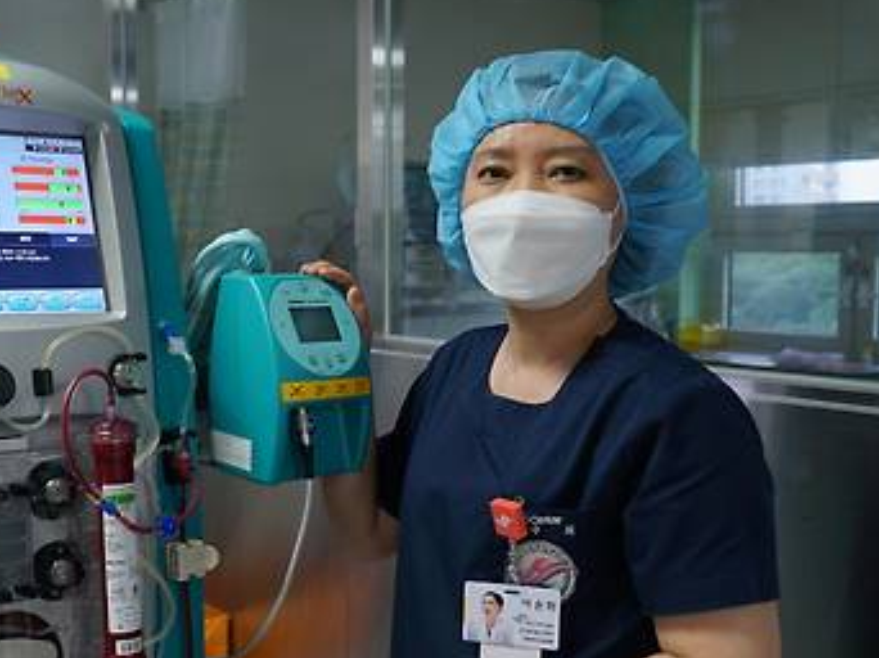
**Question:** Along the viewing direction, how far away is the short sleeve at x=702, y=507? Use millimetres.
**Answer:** Roughly 1153 mm

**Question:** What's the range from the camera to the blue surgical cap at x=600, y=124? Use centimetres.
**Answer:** Roughly 128.0 cm

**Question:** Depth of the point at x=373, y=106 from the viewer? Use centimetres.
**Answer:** Roughly 205.0 cm

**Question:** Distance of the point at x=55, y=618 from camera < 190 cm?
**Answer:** Yep

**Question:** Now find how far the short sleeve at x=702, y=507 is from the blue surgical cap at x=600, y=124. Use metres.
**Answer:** Roughly 0.353 m

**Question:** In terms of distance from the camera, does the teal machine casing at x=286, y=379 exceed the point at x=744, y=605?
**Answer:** Yep

